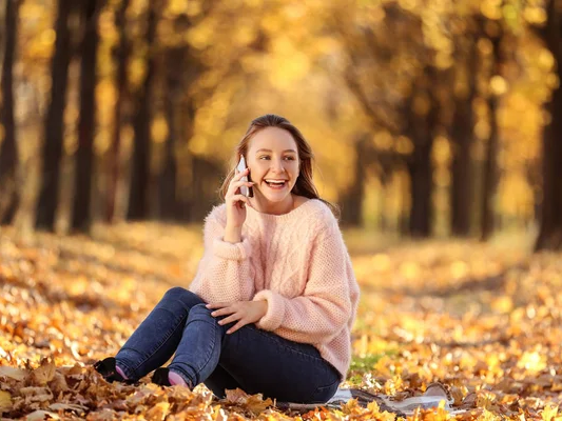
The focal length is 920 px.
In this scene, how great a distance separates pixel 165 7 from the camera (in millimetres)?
22855

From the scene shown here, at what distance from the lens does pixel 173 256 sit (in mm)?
19290

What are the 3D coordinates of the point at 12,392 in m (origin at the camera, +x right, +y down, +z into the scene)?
(-1.26, 0.85, 4.32)

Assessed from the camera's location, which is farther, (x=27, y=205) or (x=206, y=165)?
(x=206, y=165)

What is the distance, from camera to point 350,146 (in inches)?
1964

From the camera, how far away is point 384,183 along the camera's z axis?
4407 cm

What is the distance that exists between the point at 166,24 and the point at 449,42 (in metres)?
7.70

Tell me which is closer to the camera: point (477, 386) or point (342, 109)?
point (477, 386)

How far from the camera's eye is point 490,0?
1823 cm

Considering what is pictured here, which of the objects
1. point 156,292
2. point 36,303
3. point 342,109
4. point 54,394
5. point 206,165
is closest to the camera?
point 54,394

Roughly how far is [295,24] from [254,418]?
24702 millimetres

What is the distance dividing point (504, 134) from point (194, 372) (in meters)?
30.8

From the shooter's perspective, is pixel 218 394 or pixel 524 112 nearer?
pixel 218 394

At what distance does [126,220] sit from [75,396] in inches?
944

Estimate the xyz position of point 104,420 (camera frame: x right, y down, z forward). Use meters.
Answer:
(-0.77, 0.92, 4.03)

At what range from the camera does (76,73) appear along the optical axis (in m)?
25.3

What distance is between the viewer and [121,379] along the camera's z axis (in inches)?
177

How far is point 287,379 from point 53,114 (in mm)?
12877

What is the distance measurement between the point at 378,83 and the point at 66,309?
23.0m

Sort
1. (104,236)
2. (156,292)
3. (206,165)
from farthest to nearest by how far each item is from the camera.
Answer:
(206,165)
(104,236)
(156,292)

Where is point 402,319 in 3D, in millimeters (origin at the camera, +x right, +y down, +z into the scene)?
(1467, 1320, 11127)

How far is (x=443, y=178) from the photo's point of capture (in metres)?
46.4

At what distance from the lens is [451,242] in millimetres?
24076
